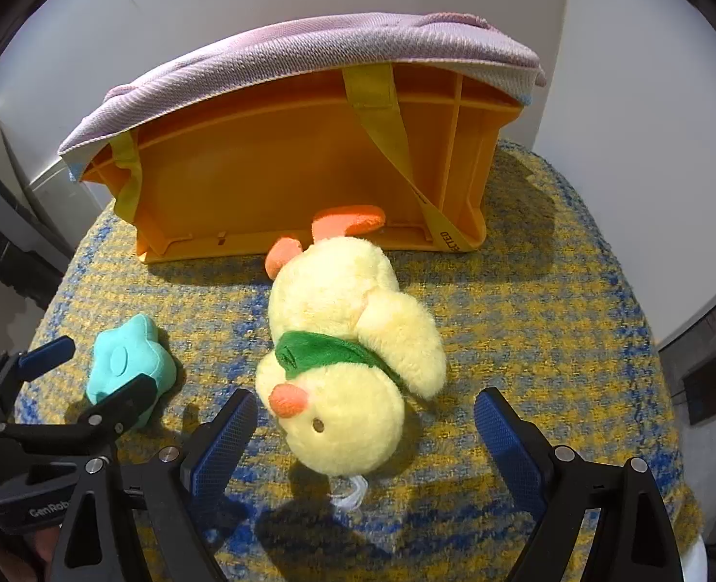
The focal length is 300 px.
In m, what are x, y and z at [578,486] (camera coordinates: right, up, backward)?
(0.056, -0.049, -0.047)

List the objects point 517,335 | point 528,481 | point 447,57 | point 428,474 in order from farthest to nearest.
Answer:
point 517,335 > point 428,474 > point 447,57 > point 528,481

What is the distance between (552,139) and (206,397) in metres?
0.464

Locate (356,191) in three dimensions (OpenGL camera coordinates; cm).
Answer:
(-0.1, 6.1, -17.6)

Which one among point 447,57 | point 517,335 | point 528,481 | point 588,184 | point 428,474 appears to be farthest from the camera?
point 588,184

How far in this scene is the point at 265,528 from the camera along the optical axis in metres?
0.104

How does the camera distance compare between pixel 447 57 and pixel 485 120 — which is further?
pixel 485 120

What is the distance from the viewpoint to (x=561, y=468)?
5.6cm

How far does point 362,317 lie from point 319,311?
18 mm

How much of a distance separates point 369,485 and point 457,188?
0.165m

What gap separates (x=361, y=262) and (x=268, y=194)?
97 millimetres

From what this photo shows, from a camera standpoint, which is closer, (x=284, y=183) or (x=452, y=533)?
(x=452, y=533)

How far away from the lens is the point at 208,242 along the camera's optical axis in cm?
20.8

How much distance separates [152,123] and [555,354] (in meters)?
0.270

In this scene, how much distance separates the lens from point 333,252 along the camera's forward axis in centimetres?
12.7

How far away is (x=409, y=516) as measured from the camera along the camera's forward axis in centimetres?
10.7

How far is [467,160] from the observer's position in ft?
0.468

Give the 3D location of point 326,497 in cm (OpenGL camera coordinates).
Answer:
(-1.6, -9.6, -11.5)

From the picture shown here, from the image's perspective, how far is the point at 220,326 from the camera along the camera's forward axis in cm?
17.3

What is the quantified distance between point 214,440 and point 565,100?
1.481ft

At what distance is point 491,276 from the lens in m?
0.180

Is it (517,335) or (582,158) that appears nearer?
(517,335)

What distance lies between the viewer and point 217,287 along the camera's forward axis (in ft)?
0.628
